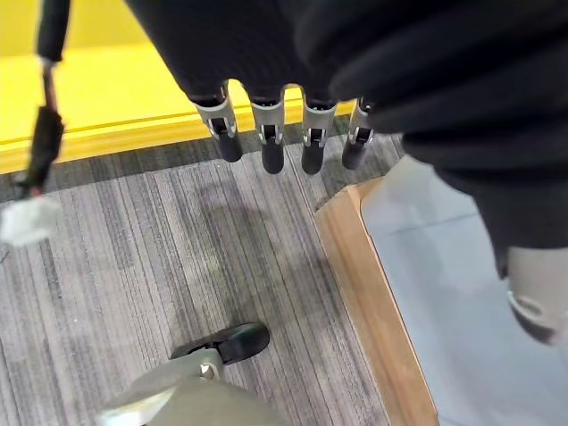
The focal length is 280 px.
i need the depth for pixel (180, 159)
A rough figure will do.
634 mm.
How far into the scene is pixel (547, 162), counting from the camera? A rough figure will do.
45 mm.
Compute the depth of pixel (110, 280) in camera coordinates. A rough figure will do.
546 mm.
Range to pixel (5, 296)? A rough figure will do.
509 mm.
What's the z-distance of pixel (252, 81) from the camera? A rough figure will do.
84 mm.
